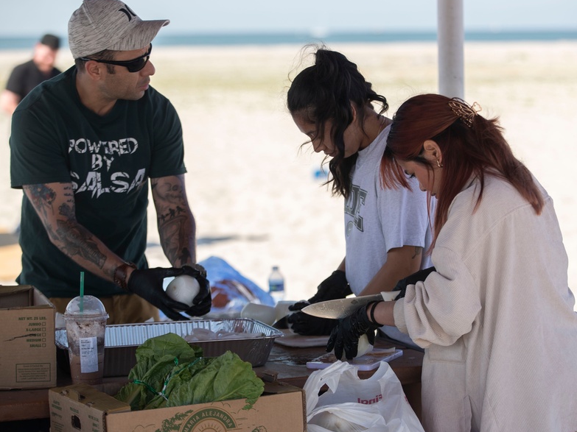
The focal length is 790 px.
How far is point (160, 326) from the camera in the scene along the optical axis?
2516 millimetres

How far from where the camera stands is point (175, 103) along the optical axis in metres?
17.6

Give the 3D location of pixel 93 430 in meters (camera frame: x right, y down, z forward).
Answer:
(-0.44, 0.48, 1.79)

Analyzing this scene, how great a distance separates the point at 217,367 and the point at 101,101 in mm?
1329

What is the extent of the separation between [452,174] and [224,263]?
2148mm

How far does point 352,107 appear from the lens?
2506 mm

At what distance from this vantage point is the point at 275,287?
13.1ft

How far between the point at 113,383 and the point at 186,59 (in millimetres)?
34313

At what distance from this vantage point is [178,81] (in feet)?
75.8

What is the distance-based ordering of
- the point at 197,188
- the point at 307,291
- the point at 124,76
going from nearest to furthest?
the point at 124,76 < the point at 307,291 < the point at 197,188

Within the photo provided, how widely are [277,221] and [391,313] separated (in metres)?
6.54

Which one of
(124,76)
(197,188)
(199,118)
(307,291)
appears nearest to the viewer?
(124,76)

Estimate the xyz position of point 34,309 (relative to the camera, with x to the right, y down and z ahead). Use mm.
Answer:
(-660, 243, 2074)

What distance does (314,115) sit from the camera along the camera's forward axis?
2.49 meters

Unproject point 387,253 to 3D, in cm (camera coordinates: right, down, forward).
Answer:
(32, 12, 252)

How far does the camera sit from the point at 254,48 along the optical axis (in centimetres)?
5048

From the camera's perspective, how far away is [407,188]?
2366 mm

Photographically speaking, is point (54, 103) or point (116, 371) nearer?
point (116, 371)

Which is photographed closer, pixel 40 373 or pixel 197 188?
pixel 40 373

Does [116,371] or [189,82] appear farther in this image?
[189,82]

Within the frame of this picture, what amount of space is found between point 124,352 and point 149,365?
0.26m

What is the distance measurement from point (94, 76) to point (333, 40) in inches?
2594

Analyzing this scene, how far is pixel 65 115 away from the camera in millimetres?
2793
